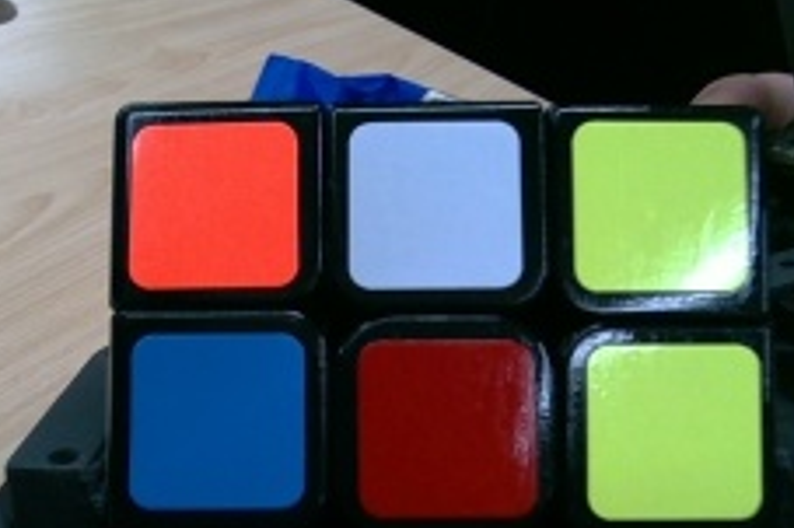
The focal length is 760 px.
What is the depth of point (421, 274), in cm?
7.1
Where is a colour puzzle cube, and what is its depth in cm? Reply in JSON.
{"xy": [442, 487], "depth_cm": 7.0}
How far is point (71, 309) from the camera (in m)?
0.270
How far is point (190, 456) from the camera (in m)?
0.071
